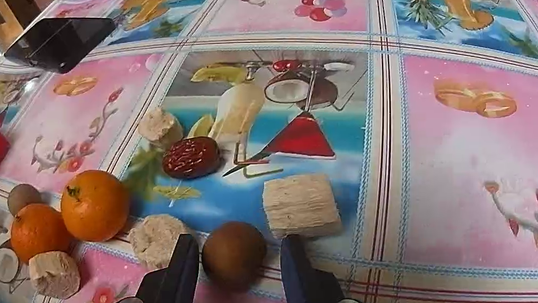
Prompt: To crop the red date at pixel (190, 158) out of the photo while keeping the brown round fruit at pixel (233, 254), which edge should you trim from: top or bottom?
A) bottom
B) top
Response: B

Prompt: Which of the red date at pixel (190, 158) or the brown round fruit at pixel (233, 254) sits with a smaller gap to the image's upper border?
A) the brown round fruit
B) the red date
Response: B

